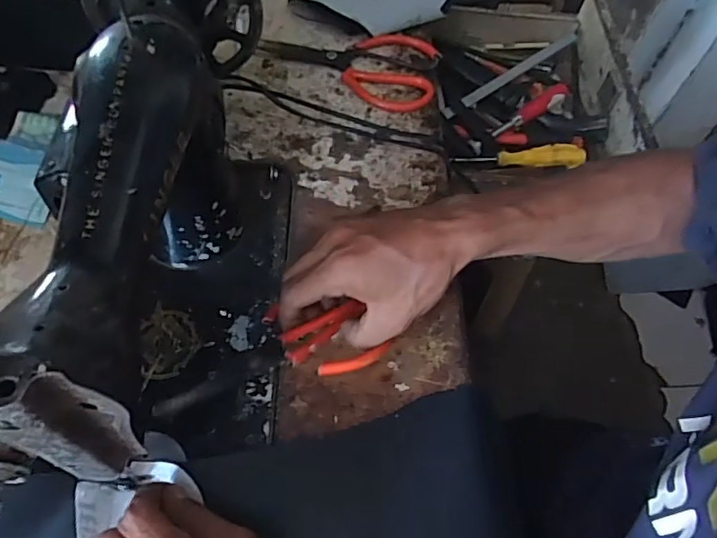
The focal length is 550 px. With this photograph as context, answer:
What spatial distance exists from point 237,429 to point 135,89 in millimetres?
241

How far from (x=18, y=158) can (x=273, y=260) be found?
24.4cm

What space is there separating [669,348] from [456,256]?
117.4 centimetres

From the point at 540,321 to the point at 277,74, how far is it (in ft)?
2.90

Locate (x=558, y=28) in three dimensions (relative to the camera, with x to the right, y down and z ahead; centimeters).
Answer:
(29.9, -35.9, 82.0)

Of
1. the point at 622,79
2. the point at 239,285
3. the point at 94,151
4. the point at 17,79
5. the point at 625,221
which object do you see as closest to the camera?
the point at 94,151

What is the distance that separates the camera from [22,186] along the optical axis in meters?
0.48

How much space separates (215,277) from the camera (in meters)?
0.47

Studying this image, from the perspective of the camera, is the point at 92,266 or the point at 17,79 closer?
the point at 92,266

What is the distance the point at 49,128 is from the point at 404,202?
13.37 inches

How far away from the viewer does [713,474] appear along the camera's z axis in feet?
1.04

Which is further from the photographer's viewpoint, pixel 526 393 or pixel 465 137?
pixel 526 393

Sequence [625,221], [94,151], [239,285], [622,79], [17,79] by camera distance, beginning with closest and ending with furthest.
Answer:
[94,151]
[625,221]
[239,285]
[17,79]
[622,79]

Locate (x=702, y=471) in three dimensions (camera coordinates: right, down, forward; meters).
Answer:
(0.203, 0.119, 0.324)

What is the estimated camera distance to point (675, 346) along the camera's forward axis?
1.31 metres

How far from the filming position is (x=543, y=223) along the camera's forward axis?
1.278 ft

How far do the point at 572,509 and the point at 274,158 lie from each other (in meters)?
0.43

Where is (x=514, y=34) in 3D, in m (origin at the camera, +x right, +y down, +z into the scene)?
(0.236, -0.356, 0.833)

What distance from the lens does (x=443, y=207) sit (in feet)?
1.28

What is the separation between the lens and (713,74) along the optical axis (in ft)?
3.63

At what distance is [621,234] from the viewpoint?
41.4 cm

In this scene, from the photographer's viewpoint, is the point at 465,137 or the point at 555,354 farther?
the point at 555,354

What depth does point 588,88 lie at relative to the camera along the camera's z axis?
771 millimetres
